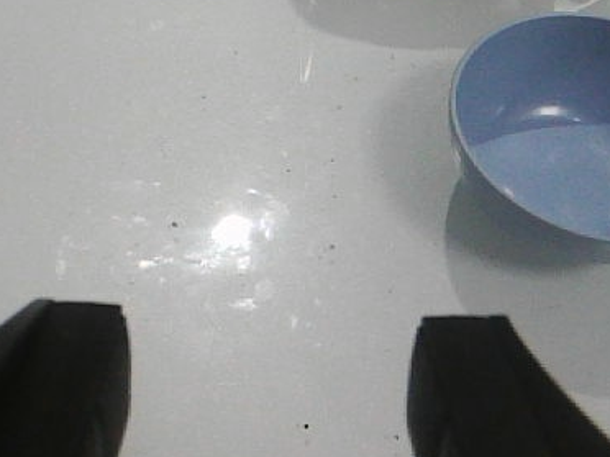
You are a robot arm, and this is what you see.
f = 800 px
Input: Find a blue bowl and give the pixel.
Output: (599, 135)
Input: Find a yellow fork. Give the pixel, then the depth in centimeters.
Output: no yellow fork in this image
